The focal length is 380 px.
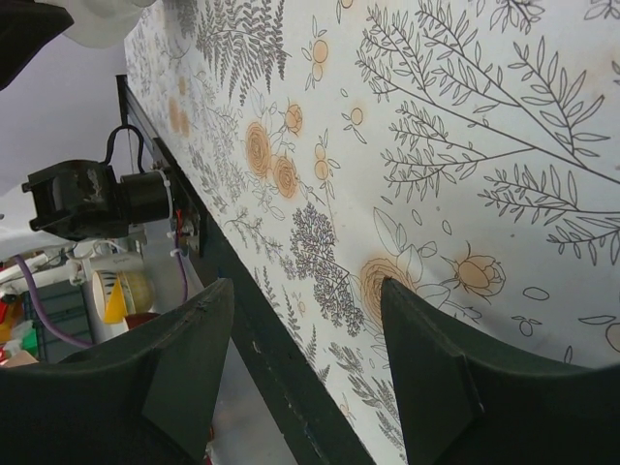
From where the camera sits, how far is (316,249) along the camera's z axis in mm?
236

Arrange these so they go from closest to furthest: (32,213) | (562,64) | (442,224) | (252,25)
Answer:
(562,64), (442,224), (252,25), (32,213)

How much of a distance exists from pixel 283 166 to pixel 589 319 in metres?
0.184

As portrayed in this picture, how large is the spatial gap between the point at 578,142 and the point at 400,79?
0.238 feet

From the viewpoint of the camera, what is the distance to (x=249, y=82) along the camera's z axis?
265mm

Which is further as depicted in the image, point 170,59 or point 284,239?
point 170,59

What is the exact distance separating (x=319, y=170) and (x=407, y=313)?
125 millimetres

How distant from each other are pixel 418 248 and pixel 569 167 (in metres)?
0.067

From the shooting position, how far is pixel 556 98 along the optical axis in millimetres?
109

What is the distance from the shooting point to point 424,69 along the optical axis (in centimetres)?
14.4

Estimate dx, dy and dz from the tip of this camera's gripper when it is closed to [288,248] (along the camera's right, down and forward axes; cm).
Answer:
(-1.4, -1.1, 11.7)

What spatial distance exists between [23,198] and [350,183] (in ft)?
1.261

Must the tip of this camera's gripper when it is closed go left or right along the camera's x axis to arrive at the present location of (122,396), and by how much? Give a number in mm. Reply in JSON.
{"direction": "left", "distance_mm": 30}

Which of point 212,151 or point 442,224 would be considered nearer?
point 442,224

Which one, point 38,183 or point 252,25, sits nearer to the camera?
point 252,25

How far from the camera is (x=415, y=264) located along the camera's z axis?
0.555 ft

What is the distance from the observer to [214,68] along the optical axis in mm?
310

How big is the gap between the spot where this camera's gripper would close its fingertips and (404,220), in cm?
5.4

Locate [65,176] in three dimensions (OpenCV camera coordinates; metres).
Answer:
(-0.257, -0.063, 0.396)

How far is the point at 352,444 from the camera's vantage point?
0.819ft

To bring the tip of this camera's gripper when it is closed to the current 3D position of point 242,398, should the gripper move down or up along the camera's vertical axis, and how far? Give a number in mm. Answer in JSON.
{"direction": "down", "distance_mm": 168}

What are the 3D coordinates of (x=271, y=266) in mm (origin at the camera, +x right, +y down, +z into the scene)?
(-30, 23, 296)

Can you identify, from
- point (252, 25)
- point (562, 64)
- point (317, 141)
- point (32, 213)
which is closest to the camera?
point (562, 64)

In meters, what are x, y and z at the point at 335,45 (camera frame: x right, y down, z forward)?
(0.012, -0.093, 0.183)

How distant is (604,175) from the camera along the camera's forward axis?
10.3 cm

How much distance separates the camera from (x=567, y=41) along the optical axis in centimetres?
10.4

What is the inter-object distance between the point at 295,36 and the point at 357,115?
0.067 m
